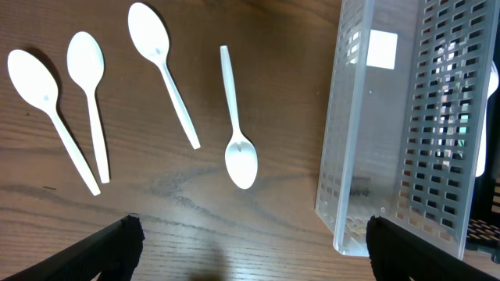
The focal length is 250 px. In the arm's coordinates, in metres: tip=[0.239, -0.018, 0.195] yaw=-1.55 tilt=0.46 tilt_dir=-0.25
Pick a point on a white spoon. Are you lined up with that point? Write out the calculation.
White spoon: at (240, 151)
Where the gripper would land: (228, 167)
Error right in the picture ≈ 0.014 m
Error up in the picture ≈ 0.020 m
Picture right, in the arm's axes = (cos(yaw), sin(yaw)) = (cos(-1.55), sin(-1.55)) = (0.021, -1.000)
Picture up, in the arm's axes = (-sin(yaw), cos(yaw)) = (1.000, 0.021)
Move = error right · picture right + error up · picture up = 0.014 · (0.021, -1.000) + 0.020 · (1.000, 0.021) = (0.020, -0.014) m
Target = tip + move = (0.239, -0.018) + (0.020, -0.014) = (0.259, -0.032) m
Length of the move = √(0.020² + (-0.014)²) = 0.024 m
Lined up (within 0.02 m)? 0.024 ≥ 0.02, so no
